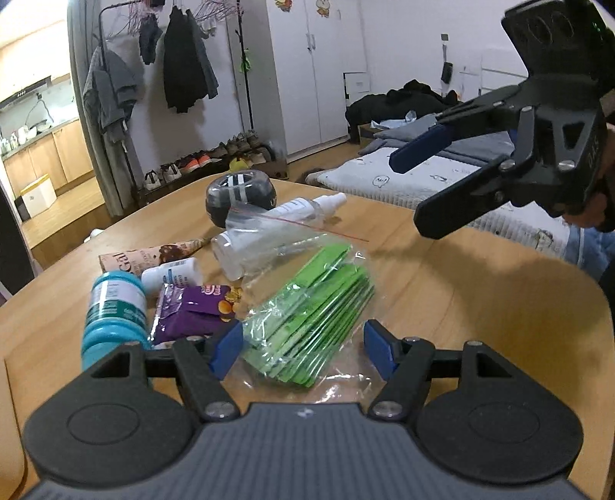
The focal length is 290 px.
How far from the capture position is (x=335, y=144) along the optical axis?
2.38 m

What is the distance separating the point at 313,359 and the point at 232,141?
6.760ft

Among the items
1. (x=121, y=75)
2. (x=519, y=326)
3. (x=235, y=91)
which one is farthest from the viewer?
(x=235, y=91)

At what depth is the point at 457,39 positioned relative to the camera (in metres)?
1.59

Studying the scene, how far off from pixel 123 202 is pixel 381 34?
2.58 metres

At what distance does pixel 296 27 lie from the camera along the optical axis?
1.60 m

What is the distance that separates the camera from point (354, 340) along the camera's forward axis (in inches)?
5.94

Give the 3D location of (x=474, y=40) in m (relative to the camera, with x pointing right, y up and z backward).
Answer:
(1.390, 1.776, -1.506)

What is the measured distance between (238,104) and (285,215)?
2238mm

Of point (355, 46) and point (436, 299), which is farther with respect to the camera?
point (355, 46)

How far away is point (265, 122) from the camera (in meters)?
1.99

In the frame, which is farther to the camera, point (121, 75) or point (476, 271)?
point (121, 75)

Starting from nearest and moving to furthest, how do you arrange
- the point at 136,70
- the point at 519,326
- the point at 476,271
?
1. the point at 519,326
2. the point at 476,271
3. the point at 136,70

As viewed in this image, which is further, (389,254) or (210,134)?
(210,134)

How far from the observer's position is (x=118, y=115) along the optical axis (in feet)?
3.91

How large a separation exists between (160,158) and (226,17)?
1179mm

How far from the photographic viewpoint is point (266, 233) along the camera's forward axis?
20.7 centimetres

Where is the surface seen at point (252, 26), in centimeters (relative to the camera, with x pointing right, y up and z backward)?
(-37.2, 165.4, -153.3)

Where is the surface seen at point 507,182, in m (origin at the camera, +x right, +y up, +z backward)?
(0.084, 0.031, -0.093)

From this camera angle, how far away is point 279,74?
1698 mm

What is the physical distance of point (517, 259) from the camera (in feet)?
0.62

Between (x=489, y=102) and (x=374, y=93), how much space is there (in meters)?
2.75

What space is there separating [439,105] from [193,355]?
147.5cm
